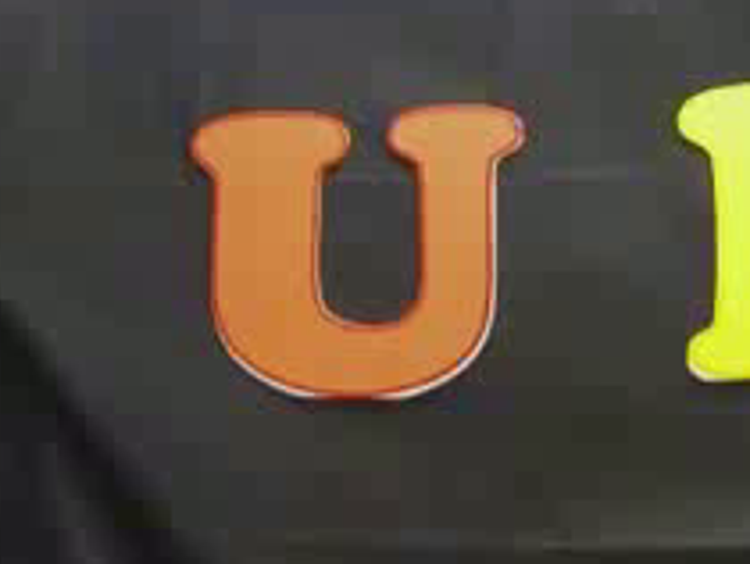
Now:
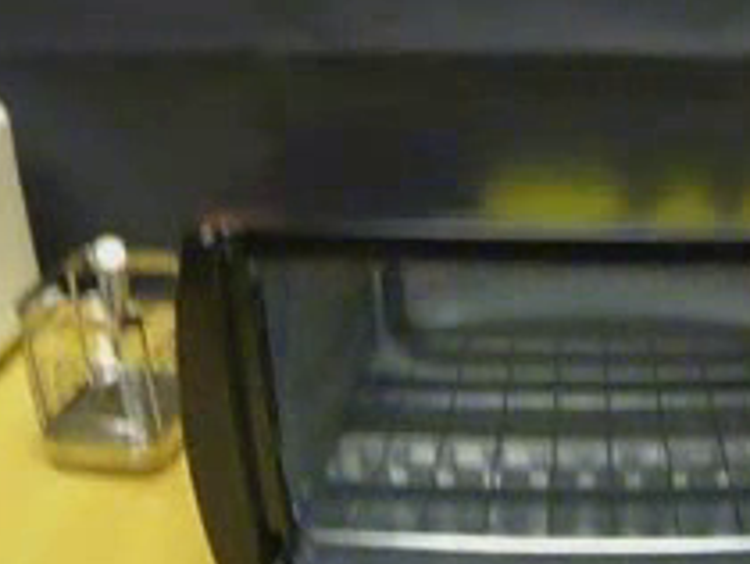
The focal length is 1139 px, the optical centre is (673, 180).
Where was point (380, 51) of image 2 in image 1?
[620, 542]
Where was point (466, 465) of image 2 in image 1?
out of view
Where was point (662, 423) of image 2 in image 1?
out of view
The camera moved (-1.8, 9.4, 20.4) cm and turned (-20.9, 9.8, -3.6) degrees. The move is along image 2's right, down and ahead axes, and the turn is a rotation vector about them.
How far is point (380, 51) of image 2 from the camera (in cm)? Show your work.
Same point in image 1: (620, 542)
Lens distortion: too large to triangulate
Estimated depth ≈ 78.4 cm
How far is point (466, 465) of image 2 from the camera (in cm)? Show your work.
Same point in image 1: out of view, so can't triangulate
Estimated depth ≈ 48.1 cm
